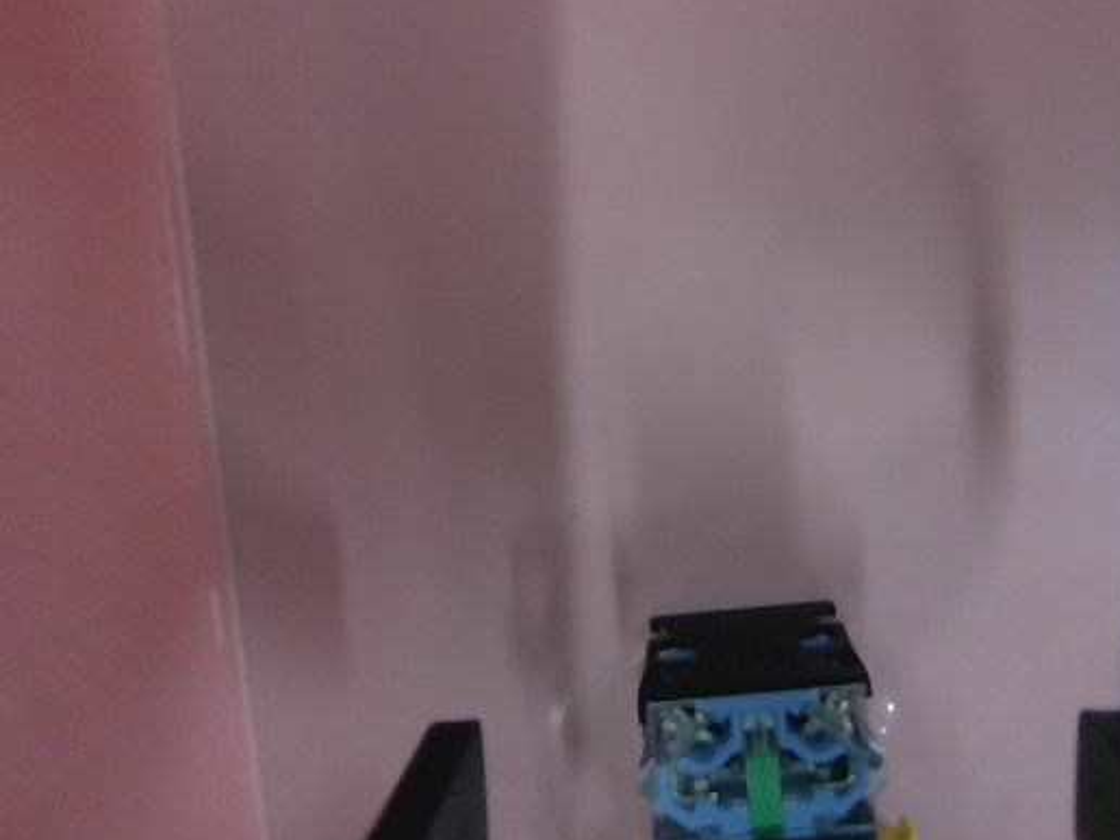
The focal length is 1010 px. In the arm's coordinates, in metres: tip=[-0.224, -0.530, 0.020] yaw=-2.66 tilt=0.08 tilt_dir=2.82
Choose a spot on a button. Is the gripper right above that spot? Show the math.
Button: at (758, 767)
Where the gripper would land: (773, 741)
Gap right in the image ~ -0.004 m
Gap up in the image ~ 0.003 m
Image right, in the arm's axes = (cos(yaw), sin(yaw)) = (cos(-2.66), sin(-2.66)) = (-0.886, -0.463)
Image up, in the arm's axes = (-sin(yaw), cos(yaw)) = (0.463, -0.886)
Move = gap right * image right + gap up * image up = -0.004 * (-0.886, -0.463) + 0.003 * (0.463, -0.886) = (0.005, -0.001) m
Goal = tip + move = (-0.224, -0.530) + (0.005, -0.001) = (-0.219, -0.531) m
Distance to move = sqrt(0.005**2 + (-0.001)**2) = 0.005 m
Lined up (within 0.02 m)? 0.005 < 0.02, so yes
